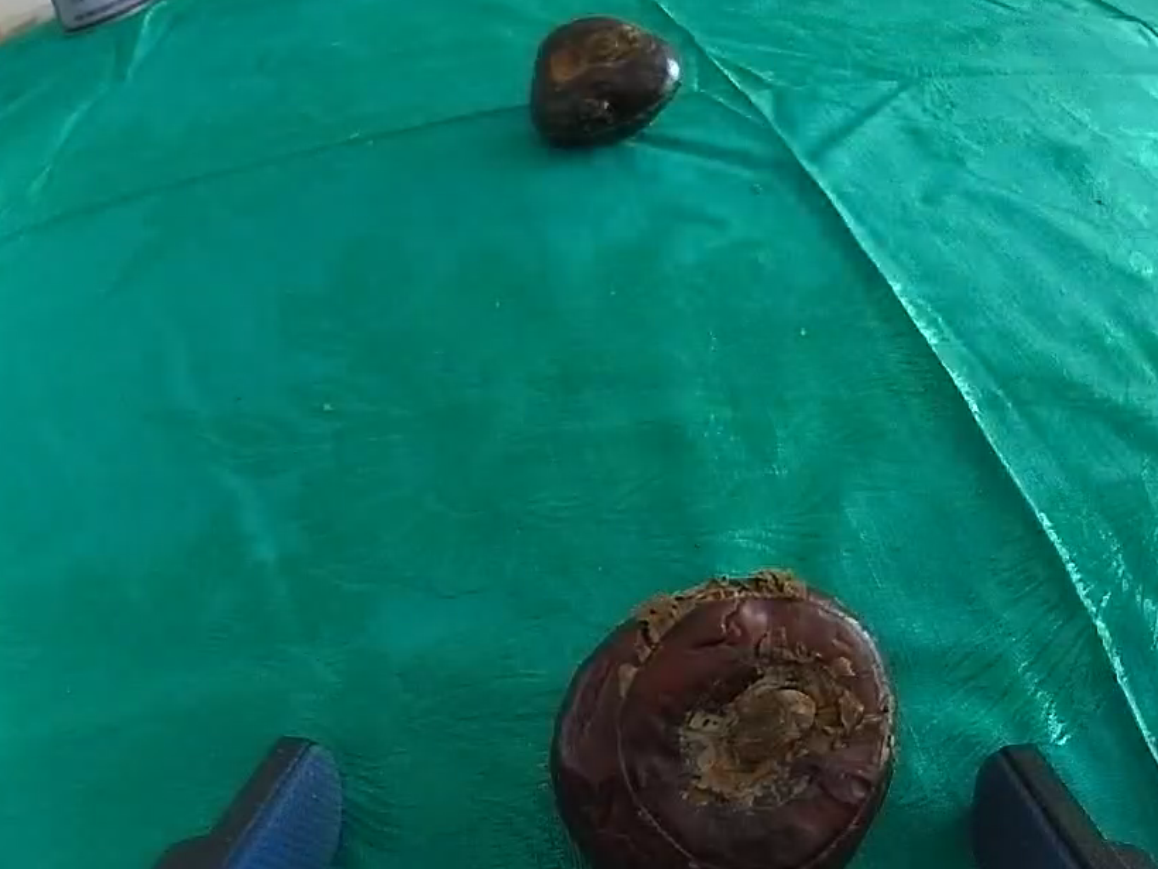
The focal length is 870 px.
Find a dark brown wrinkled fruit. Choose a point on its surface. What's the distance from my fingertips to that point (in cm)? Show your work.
Where the fingertips would meet: pixel (648, 745), depth ≈ 13.1 cm
Dark brown wrinkled fruit: pixel (727, 734), depth ≈ 9.7 cm
Forward = object depth − fingertip depth = 9.7 − 13.1 = -3.4 cm
Right of the fingertips ≈ 0.9 cm
Down from the fingertips ≈ -1.0 cm
Straight-line distance = √(forward² + right² + down²) = √((-3.4)² + 0.9² + (-1.0)²) = 3.7 cm
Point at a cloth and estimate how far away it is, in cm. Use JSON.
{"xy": [280, 396], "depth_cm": 16.3}
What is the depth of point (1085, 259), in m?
0.193
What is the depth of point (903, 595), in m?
0.134
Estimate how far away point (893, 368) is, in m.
0.166
